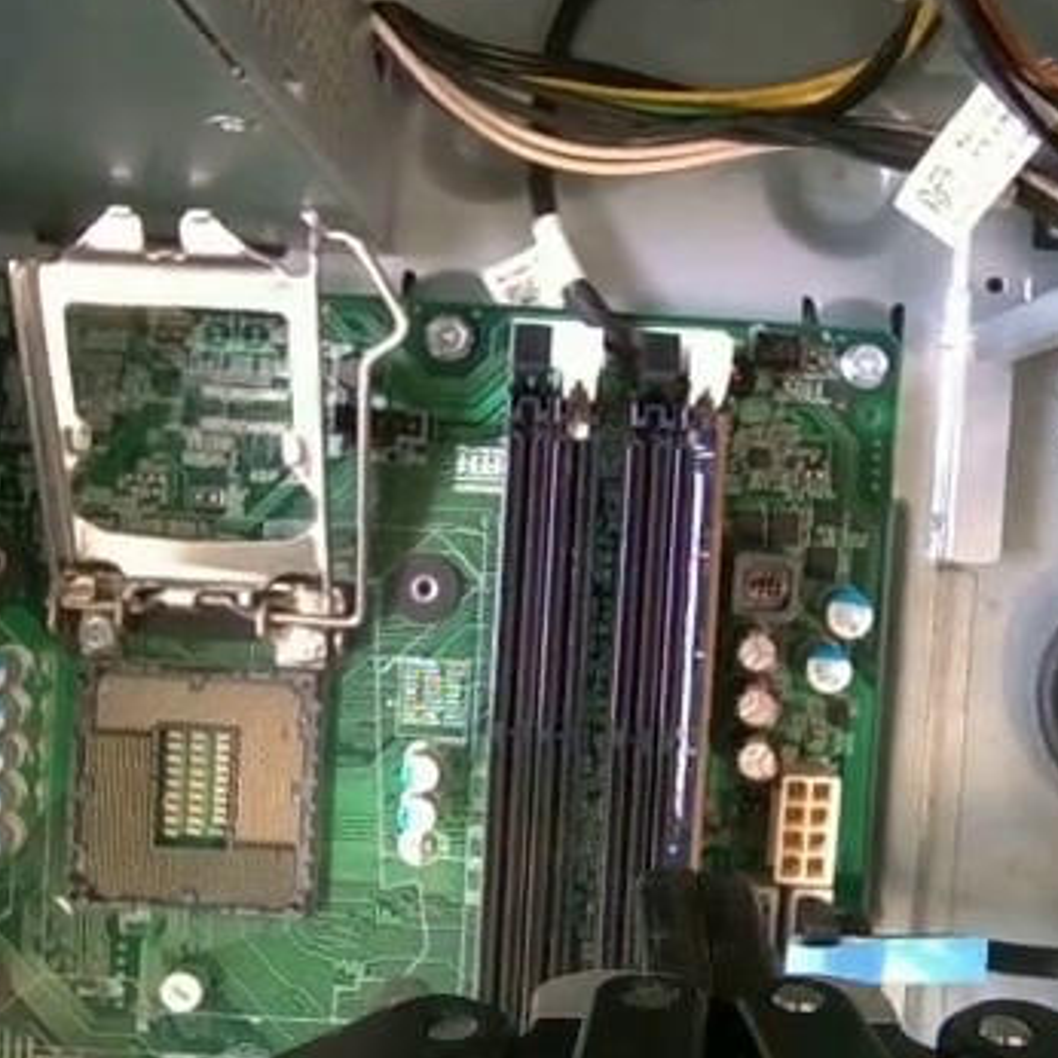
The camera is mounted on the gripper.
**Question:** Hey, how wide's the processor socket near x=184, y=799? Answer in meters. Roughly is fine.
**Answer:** Approximately 0.04 meters.

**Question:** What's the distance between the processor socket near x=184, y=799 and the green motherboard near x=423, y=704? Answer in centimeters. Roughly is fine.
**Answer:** Estimated: 4 centimeters.

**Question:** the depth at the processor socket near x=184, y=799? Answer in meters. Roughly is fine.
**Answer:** That's 0.21 meters.

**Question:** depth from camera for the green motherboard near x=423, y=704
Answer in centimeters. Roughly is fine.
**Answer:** Around 21 centimeters.

